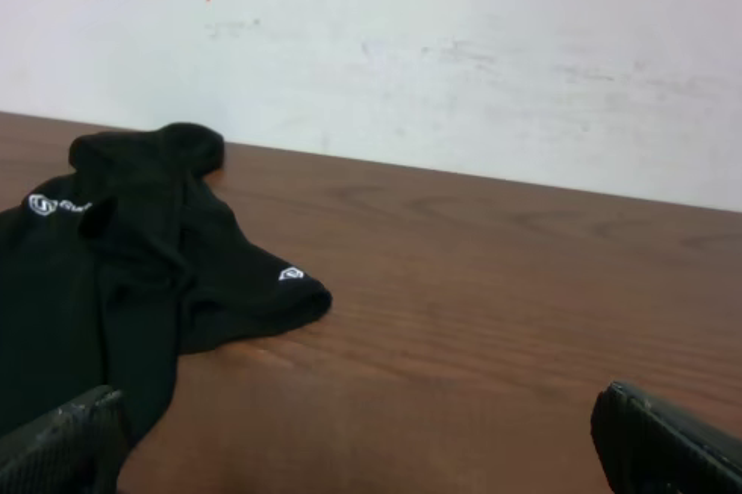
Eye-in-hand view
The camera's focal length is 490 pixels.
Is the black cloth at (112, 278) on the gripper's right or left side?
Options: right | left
left
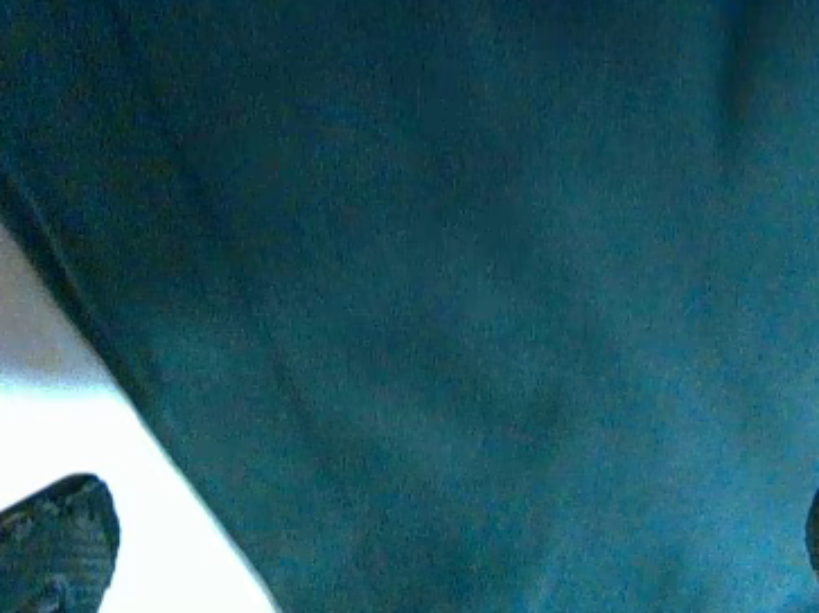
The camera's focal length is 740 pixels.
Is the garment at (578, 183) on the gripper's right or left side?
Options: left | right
right
